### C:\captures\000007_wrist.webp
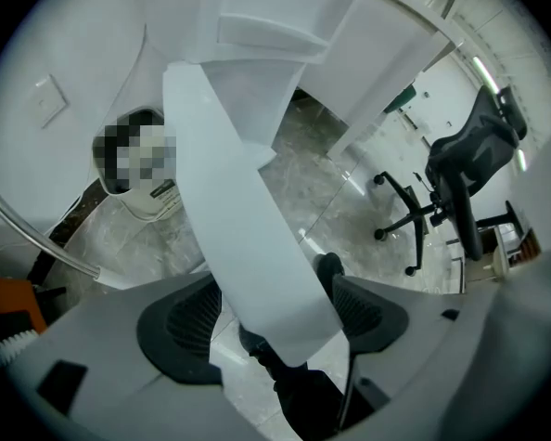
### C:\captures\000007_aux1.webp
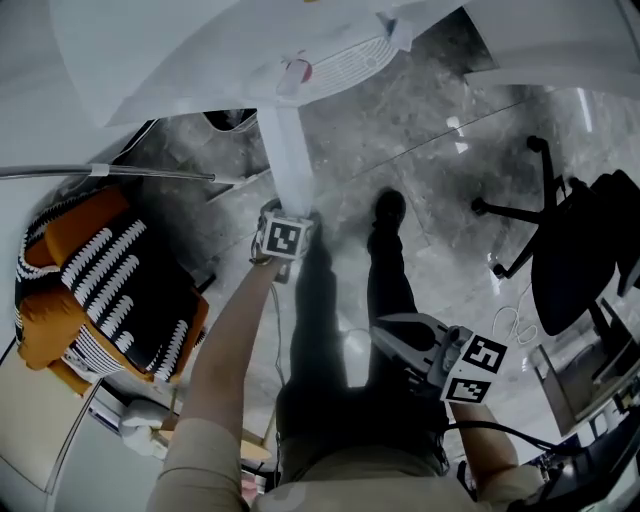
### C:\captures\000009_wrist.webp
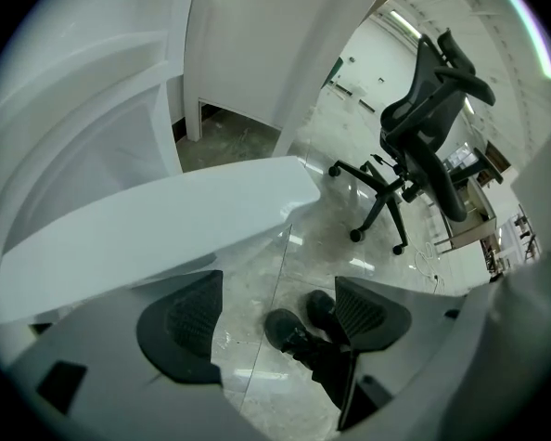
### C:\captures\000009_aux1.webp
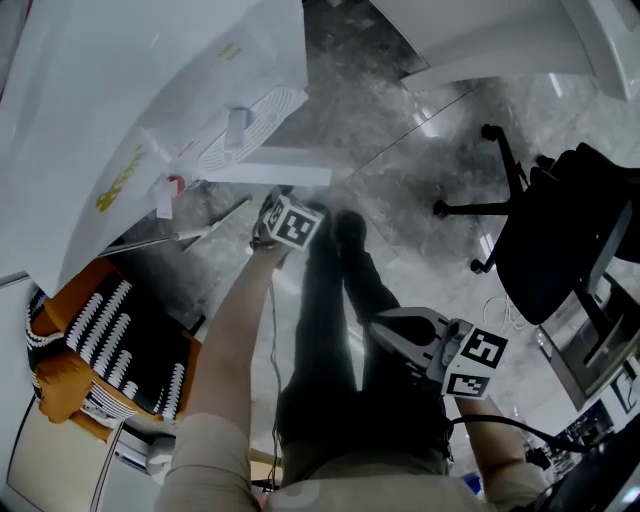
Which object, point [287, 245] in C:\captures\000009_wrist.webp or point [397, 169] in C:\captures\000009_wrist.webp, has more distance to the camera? Point [397, 169] in C:\captures\000009_wrist.webp.
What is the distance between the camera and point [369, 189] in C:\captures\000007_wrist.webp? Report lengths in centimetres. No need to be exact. 73 cm.
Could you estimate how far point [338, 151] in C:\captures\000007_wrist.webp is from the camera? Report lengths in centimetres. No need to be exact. 64 cm.
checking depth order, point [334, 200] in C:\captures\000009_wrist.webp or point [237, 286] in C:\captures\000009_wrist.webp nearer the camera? Point [237, 286] in C:\captures\000009_wrist.webp.
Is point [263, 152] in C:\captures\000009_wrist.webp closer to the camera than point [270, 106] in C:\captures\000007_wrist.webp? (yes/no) No.
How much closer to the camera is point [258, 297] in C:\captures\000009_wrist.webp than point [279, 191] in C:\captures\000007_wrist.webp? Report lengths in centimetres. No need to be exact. 14 cm.
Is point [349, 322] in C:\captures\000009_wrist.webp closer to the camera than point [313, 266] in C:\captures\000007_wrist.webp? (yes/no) Yes.
